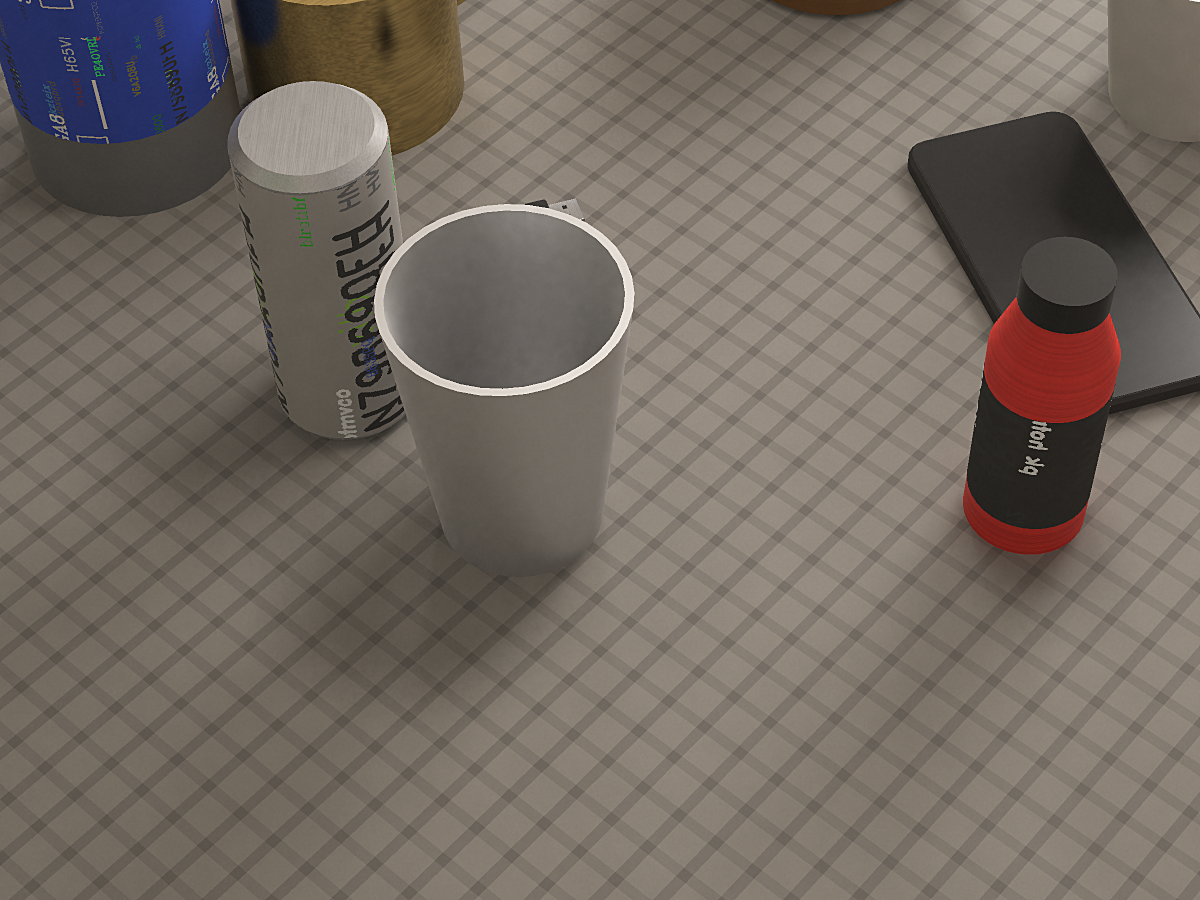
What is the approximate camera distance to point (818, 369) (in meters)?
0.867

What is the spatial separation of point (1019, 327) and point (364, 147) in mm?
220

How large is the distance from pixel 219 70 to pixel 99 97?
54 millimetres

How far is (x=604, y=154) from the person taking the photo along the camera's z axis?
3.092ft

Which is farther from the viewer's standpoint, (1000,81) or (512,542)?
(1000,81)

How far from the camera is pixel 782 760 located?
761 millimetres

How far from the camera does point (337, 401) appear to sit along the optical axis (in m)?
0.829

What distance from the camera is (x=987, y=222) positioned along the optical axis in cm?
90.2

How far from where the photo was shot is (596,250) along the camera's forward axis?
0.759 meters

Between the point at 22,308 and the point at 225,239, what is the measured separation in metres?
0.083

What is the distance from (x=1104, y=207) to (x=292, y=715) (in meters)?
0.374

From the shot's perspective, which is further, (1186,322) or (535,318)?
(1186,322)

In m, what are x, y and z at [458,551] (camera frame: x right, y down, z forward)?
(-0.050, 0.036, 0.814)

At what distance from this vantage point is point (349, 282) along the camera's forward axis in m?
0.784

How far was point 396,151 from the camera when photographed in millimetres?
944

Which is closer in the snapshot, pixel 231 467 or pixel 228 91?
pixel 231 467

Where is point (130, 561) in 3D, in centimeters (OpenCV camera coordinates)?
(-16.6, 3.9, 81.9)
